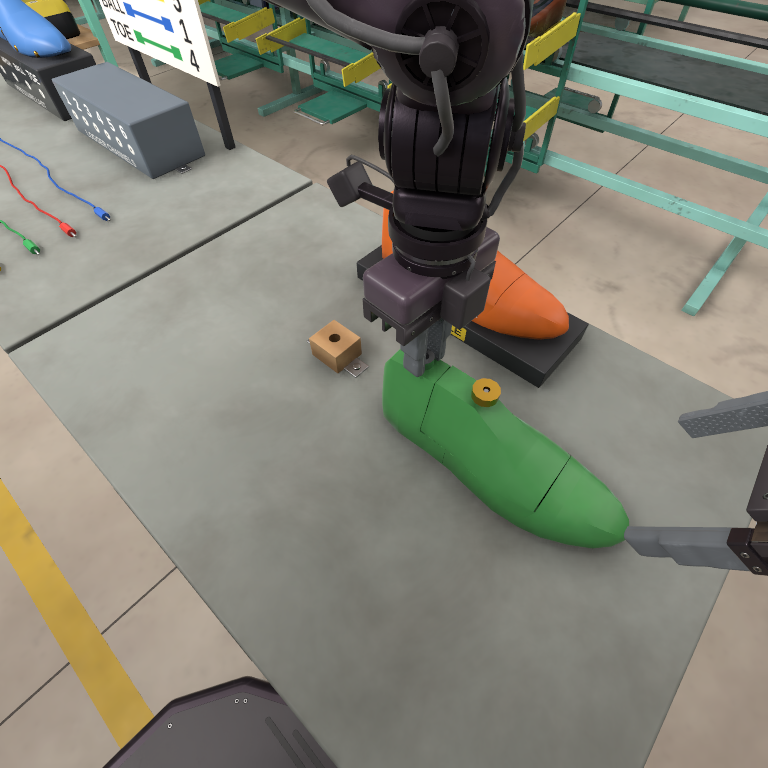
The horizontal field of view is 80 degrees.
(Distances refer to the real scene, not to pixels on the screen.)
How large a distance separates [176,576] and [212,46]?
3916 millimetres

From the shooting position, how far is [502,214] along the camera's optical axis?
214.2 cm

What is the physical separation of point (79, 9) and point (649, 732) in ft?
19.74

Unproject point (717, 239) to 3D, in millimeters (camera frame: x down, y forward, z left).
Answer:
(-640, 2010, -1477)

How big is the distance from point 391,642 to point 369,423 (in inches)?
8.86

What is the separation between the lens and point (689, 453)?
0.50m

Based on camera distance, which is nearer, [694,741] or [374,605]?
[374,605]

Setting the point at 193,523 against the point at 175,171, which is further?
the point at 175,171

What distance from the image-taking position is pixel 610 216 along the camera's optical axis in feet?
6.96

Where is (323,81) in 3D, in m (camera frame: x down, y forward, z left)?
(-1.564, 2.347, 0.313)

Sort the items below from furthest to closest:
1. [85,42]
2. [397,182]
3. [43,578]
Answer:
1. [85,42]
2. [43,578]
3. [397,182]

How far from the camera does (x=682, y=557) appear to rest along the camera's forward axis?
0.29m

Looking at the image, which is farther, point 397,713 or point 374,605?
point 374,605

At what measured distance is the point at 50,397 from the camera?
21.95 inches

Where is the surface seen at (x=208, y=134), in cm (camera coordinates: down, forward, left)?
(-52.7, 95.9, 37.1)

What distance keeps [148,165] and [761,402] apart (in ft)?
3.15

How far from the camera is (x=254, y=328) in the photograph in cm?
62.3

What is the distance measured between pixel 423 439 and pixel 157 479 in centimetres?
29.1

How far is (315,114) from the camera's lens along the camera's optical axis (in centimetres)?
216.7

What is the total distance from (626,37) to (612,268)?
2.834 feet

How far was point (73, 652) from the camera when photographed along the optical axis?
1.09m

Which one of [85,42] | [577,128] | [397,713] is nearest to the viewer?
[397,713]

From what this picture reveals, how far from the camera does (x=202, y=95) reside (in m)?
2.98
